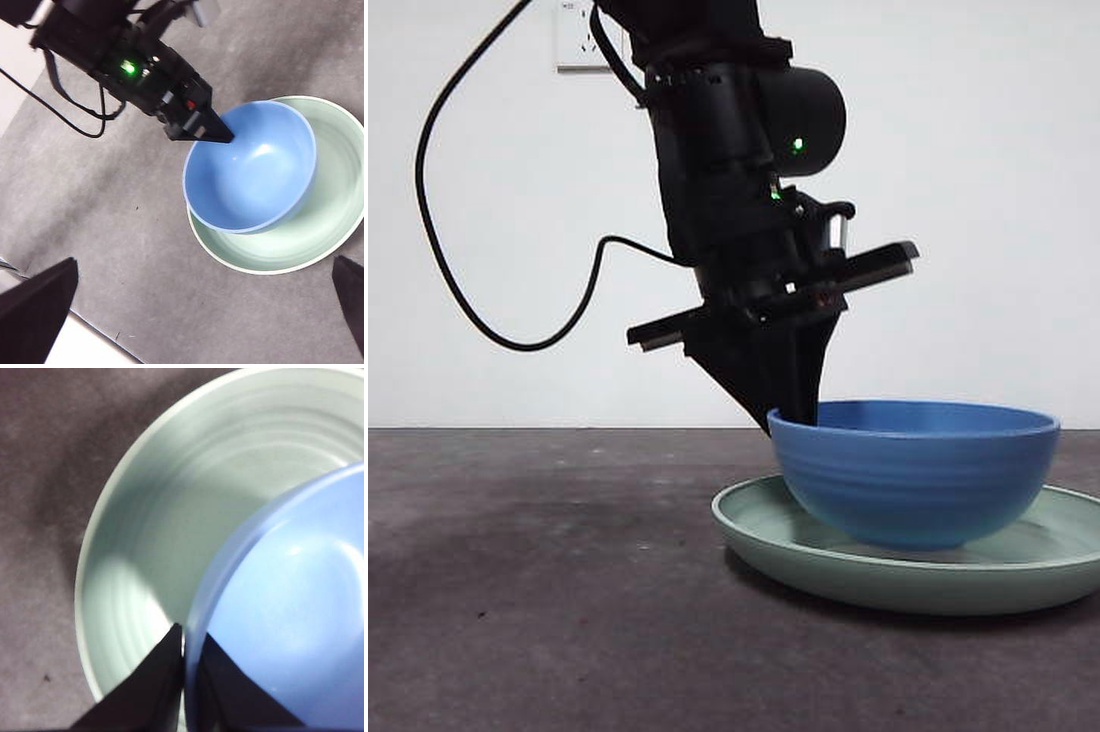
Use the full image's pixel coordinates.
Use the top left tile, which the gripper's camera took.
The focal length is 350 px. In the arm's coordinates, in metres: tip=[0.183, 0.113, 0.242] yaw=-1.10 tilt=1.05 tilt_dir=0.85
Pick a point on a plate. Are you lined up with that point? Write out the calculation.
Plate: pixel (338, 193)
Going straight down, the gripper lands at: (350, 347)
Error right in the image ~ 0.018 m, ignoring height (the point only appears left of the landing spot because of the viewpoint)
Error up in the image ~ 0.133 m
Image right, in the arm's axes = (cos(yaw), sin(yaw)) = (cos(-1.10), sin(-1.10)) = (0.454, -0.891)
Image up, in the arm's axes = (-sin(yaw), cos(yaw)) = (0.891, 0.454)
Move = error right * image right + error up * image up = 0.018 * (0.454, -0.891) + 0.133 * (0.891, 0.454) = (0.127, 0.044) m
Goal = tip + move = (0.183, 0.113) + (0.127, 0.044) = (0.310, 0.157) m
Distance to move = sqrt(0.127**2 + 0.044**2) = 0.134 m
Lined up (within 0.02 m)? 0.134 >= 0.02, so no
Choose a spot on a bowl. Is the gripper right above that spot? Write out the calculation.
Bowl: pixel (249, 165)
Going straight down, the gripper lands at: (350, 347)
Error right in the image ~ -0.064 m
Error up in the image ~ 0.187 m
Image right, in the arm's axes = (cos(yaw), sin(yaw)) = (cos(-1.10), sin(-1.10)) = (0.454, -0.891)
Image up, in the arm's axes = (-sin(yaw), cos(yaw)) = (0.891, 0.454)
Move = error right * image right + error up * image up = -0.064 * (0.454, -0.891) + 0.187 * (0.891, 0.454) = (0.138, 0.142) m
Goal = tip + move = (0.183, 0.113) + (0.138, 0.142) = (0.321, 0.255) m
Distance to move = sqrt(0.138**2 + 0.142**2) = 0.198 m
Lined up (within 0.02 m)? 0.198 >= 0.02, so no
